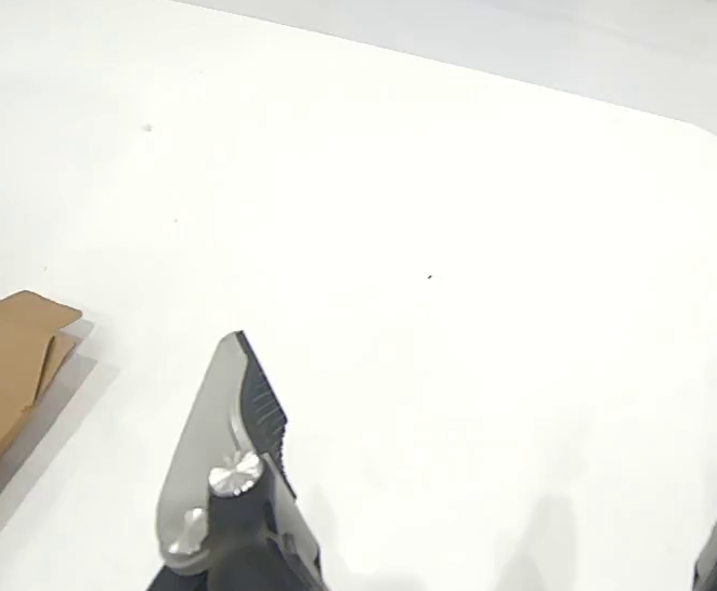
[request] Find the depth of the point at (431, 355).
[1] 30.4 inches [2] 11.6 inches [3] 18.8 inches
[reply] 2
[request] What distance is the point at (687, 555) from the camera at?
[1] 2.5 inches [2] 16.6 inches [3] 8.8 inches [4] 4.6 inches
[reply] 3
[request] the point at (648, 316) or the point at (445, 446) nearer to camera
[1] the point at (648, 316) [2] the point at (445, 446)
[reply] 2
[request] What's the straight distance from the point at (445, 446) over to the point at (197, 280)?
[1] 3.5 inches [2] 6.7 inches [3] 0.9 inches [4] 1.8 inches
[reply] 2
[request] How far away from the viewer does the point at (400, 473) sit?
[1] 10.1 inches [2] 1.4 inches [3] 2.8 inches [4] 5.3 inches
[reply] 1
